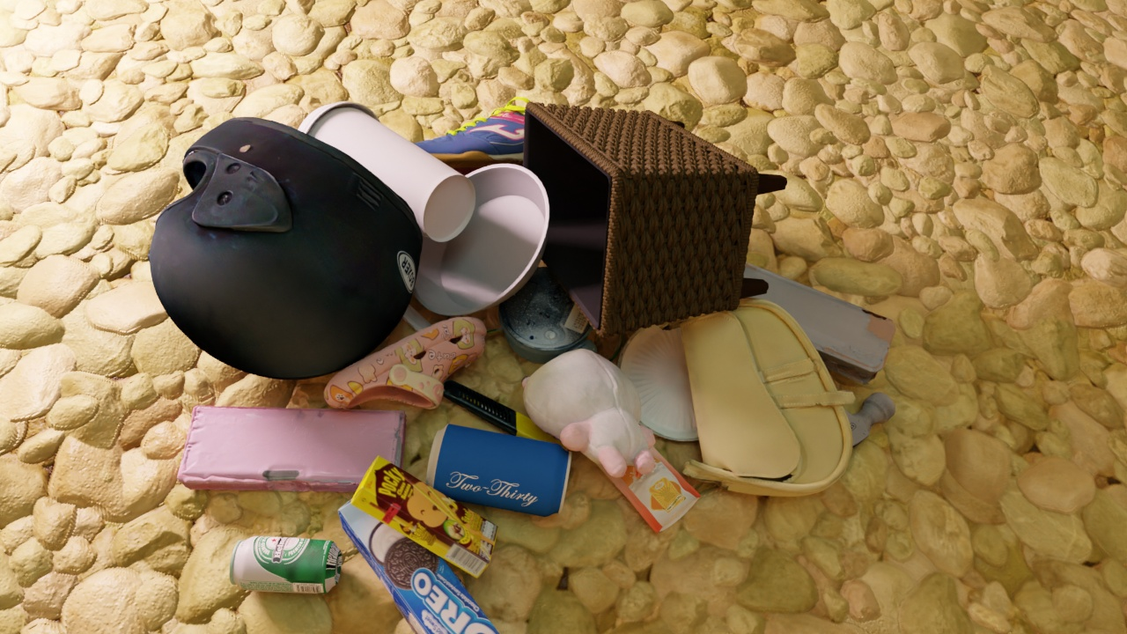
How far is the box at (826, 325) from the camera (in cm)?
98.1
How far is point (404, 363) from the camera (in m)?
0.857
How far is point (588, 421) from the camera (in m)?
0.831
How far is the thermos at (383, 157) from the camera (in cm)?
97.2
